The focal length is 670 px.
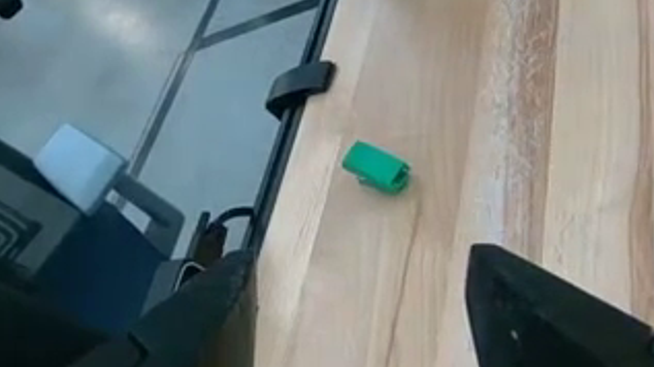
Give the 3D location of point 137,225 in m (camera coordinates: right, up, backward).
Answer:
(-0.375, -0.083, -1.306)

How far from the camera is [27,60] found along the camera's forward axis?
3.452 meters

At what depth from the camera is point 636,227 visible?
295 millimetres

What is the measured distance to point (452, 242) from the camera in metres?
0.347

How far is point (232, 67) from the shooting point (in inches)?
91.06

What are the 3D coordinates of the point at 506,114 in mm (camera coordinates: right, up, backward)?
(98, 38, -372)

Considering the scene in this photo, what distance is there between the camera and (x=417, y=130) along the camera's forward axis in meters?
0.406

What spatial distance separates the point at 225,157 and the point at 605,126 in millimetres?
1776

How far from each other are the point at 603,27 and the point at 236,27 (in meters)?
2.208

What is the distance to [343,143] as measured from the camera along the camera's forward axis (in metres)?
0.441

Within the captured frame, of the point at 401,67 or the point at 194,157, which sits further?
the point at 194,157

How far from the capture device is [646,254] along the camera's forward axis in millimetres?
286

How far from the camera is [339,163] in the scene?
1.422ft

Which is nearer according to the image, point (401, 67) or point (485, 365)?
point (485, 365)

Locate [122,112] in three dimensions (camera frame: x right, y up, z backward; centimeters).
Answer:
(-82.0, 28.6, -263.4)

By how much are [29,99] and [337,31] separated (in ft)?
10.059

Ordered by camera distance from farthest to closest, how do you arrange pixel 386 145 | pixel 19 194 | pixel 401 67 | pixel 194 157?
pixel 194 157
pixel 19 194
pixel 401 67
pixel 386 145

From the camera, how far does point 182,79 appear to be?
8.174 feet

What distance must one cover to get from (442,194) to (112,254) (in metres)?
1.032

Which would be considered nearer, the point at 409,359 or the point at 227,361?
the point at 227,361

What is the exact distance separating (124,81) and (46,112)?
1.743 feet

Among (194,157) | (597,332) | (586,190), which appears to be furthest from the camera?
(194,157)

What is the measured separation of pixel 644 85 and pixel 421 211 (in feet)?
0.417
